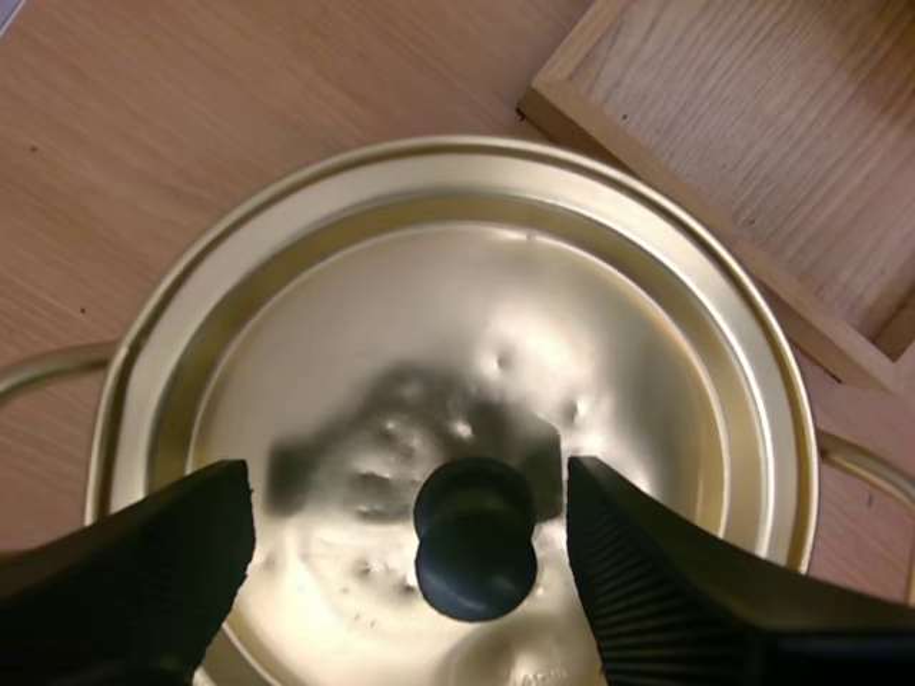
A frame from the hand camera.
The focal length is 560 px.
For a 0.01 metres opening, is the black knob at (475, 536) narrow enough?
No
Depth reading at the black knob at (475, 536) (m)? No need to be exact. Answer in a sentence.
The depth of the black knob at (475, 536) is 0.10 metres.
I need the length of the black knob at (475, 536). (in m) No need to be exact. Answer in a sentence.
The estimated length of the black knob at (475, 536) is 0.03 metres.
